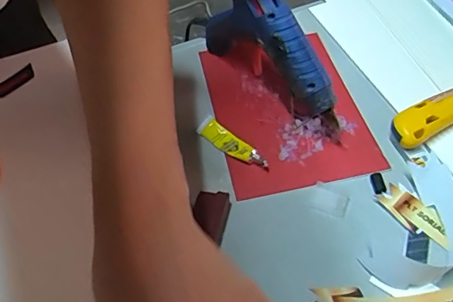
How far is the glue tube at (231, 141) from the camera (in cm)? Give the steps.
Edge pixels: (203, 121), (267, 169)
True size ≈ 7.3 cm
Size in pixels = sqrt((267 - 203)^2 + (169 - 121)^2) = 80 px
Focal length ≈ 470 px
Depth = focal length * true size / size in pixels = 470 * 7.3 / 80 = 42.9 cm
